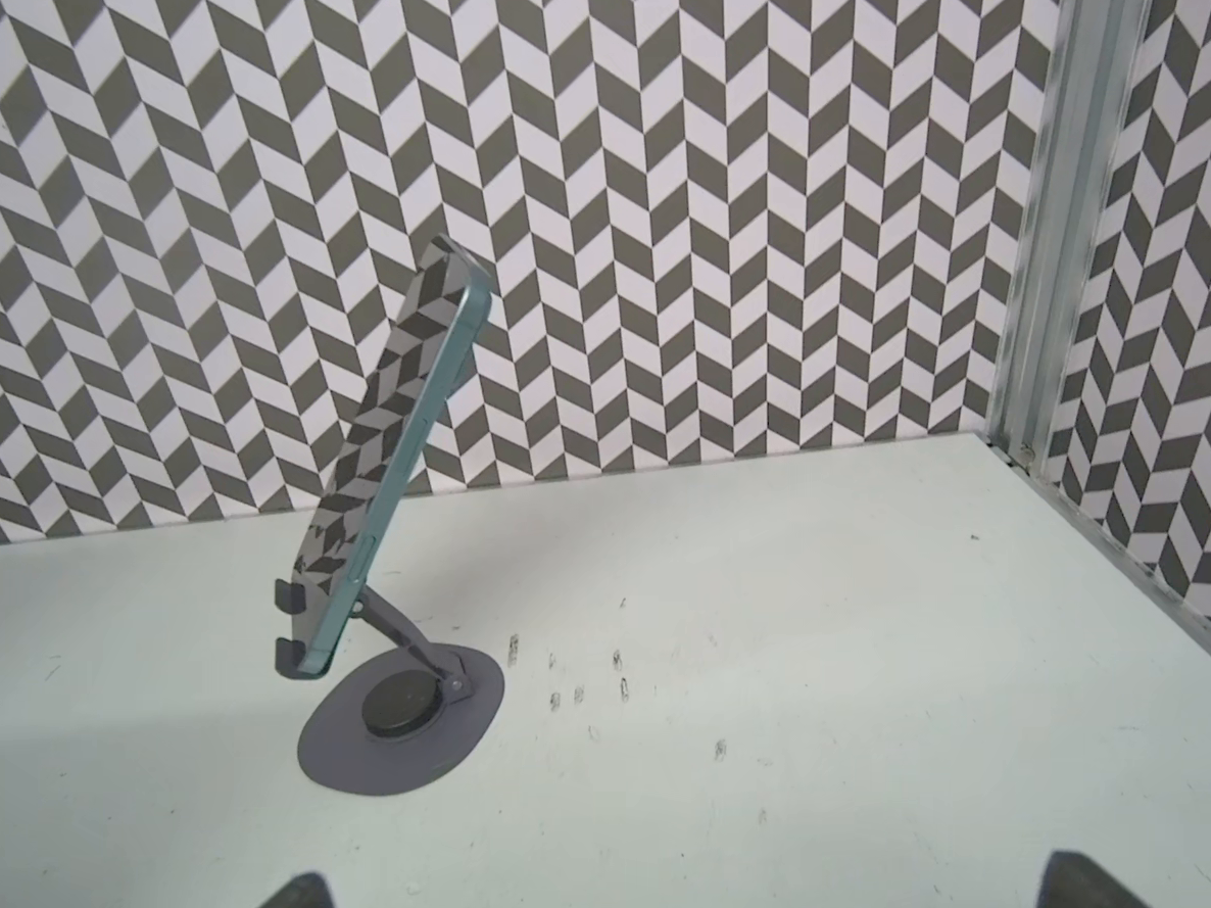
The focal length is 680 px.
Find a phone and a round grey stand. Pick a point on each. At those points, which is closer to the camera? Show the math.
Phone: at (426, 364), depth ≈ 20.6 cm
Round grey stand: at (358, 763), depth ≈ 28.2 cm
Comparison: 20.6 < 28.2
Answer: phone
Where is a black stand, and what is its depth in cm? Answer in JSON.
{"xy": [405, 716], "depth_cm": 29.0}
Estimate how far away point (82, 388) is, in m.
0.435
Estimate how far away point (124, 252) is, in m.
0.402
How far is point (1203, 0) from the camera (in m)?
0.331
